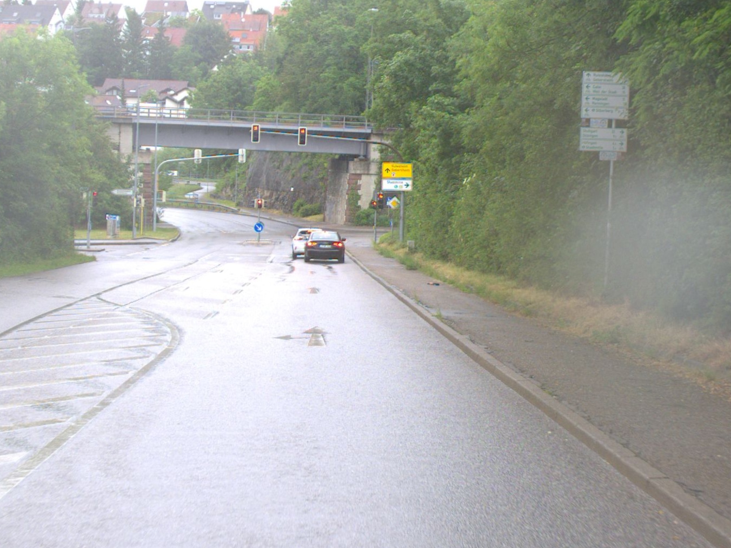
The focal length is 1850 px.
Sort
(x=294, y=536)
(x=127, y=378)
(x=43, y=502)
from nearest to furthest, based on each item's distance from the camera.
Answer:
(x=294, y=536)
(x=43, y=502)
(x=127, y=378)

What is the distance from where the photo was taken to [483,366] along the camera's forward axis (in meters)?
21.1

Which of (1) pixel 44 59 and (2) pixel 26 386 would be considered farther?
(1) pixel 44 59

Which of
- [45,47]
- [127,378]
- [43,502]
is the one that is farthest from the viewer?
[45,47]

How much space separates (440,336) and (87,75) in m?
41.4

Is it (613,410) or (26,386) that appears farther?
(26,386)

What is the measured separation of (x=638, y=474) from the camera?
448 inches

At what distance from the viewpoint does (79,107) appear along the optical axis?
2602 inches

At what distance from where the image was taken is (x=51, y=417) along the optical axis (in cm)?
1473

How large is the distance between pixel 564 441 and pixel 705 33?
10220 millimetres

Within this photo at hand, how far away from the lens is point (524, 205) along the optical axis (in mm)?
50959

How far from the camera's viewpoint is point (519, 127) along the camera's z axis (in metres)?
50.8

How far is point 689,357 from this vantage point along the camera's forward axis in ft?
72.9

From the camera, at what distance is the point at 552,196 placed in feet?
145

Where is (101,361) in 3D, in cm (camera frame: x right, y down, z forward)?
(-299, 99, 2099)

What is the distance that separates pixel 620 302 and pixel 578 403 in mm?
16054

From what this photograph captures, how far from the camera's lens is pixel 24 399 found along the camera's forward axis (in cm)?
1653

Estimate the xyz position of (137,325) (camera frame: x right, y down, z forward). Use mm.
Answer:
(-3506, 788, 28397)

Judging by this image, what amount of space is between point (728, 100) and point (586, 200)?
13978 millimetres

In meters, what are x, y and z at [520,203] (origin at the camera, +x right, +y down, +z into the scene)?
(4.28, -1.93, 51.28)

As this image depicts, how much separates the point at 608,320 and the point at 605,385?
36.1 feet

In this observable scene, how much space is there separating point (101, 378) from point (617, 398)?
532cm

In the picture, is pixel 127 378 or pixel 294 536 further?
pixel 127 378
